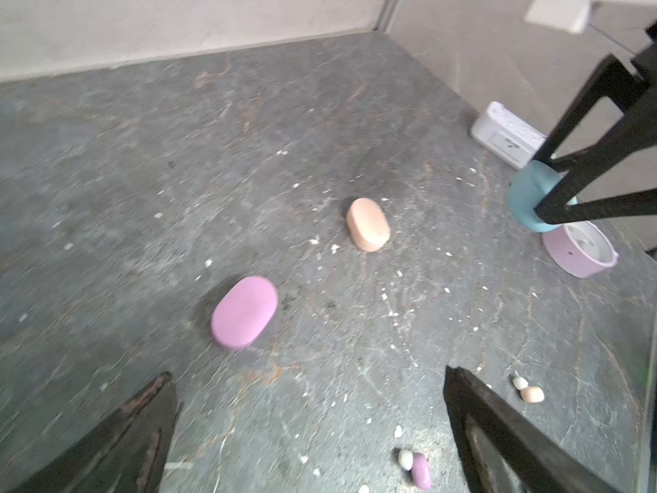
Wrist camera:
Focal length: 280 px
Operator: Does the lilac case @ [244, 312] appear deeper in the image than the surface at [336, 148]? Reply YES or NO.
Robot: NO
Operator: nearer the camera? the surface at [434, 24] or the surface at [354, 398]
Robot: The surface at [354, 398] is nearer.
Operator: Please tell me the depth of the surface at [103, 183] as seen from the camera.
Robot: About 26.0 cm.
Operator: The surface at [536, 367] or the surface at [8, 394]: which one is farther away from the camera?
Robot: That's the surface at [536, 367].
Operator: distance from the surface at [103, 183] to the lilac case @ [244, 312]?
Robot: About 19.2 cm, straight-line.
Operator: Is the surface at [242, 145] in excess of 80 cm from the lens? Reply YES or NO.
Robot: NO
